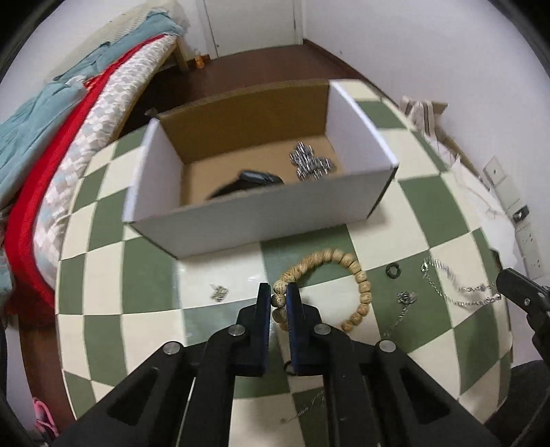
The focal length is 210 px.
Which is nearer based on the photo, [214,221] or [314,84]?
[214,221]

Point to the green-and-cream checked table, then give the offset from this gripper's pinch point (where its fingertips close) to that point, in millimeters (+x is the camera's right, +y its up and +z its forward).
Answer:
(430, 206), offset (162, 62, 48)

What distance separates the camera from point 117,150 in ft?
0.866

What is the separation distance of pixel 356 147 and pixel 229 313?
170 mm

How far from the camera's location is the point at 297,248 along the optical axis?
0.561 ft

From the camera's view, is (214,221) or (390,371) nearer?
(390,371)

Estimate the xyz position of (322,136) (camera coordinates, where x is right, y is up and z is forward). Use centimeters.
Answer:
(5.2, 11.1, 22.1)

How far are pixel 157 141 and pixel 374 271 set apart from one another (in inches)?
8.81

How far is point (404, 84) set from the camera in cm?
70.5

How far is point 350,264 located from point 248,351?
0.112 m

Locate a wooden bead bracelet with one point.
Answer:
(358, 272)

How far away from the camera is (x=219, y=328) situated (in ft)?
0.485

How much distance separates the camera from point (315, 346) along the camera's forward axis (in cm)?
7.4

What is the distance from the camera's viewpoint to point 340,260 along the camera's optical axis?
0.529 feet

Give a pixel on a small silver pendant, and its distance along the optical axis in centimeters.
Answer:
(406, 297), 14.5 centimeters

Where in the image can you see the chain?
(447,275)

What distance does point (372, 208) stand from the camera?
0.516ft

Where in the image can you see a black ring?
(393, 271)

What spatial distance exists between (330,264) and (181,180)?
0.574 feet

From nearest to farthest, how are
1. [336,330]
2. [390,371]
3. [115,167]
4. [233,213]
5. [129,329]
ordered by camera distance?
1. [390,371]
2. [336,330]
3. [233,213]
4. [129,329]
5. [115,167]

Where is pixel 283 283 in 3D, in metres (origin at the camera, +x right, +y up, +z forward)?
(0.004, -0.032, 0.130)

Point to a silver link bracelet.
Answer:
[311,162]

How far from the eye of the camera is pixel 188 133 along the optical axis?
0.606 ft
